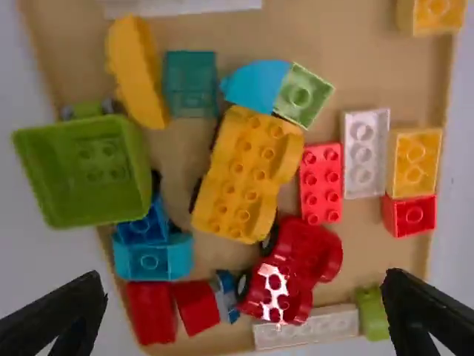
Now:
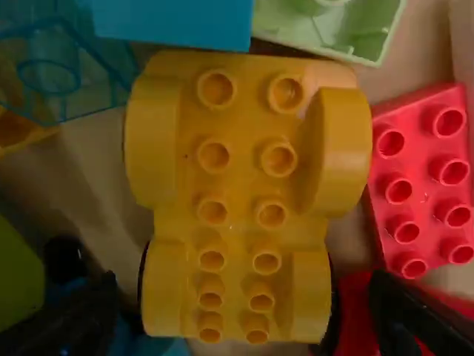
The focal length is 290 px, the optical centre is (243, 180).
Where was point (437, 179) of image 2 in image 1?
[327, 179]
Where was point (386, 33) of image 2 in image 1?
[312, 119]
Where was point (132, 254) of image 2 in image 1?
[184, 188]
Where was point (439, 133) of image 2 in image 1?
[329, 160]
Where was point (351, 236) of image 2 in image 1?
[289, 201]
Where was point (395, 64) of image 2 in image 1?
[318, 130]
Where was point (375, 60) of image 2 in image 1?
[307, 128]
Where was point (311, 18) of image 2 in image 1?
[290, 106]
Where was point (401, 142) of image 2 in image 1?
[315, 159]
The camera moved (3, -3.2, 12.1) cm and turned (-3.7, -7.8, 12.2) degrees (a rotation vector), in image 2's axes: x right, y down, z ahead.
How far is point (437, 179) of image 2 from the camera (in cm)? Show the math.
In image 1: (327, 179)
Lens distortion: small
With the camera's turn undone = (327, 179) rotated by (3.7, 7.8, -12.2) degrees = (368, 137)
Disparity in x = 368 − 437 = -69 px
Pixels from centre = 368 − 243 = 125 px
Depth = (focal length × move right − pixels from centre × move ahead) ÷ disparity = (290 × 3 − 125 × 12.1) ÷ (-69) = (870 − 1512.5) ÷ (-69) = -642.5 ÷ (-69) = 9.3 cm
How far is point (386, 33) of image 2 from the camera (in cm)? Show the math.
In image 1: (312, 119)
Lens distortion: small
With the camera's turn undone = (312, 119) rotated by (3.7, 7.8, -12.2) degrees = (339, 78)
Disparity in x = 339 − 386 = -47 px
Pixels from centre = 339 − 243 = 96 px
Depth = (focal length × move right − pixels from centre × move ahead) ÷ disparity = (290 × 3 − 96 × 12.1) ÷ (-47) = (870 − 1161.6) ÷ (-47) = -291.6 ÷ (-47) = 6.2 cm
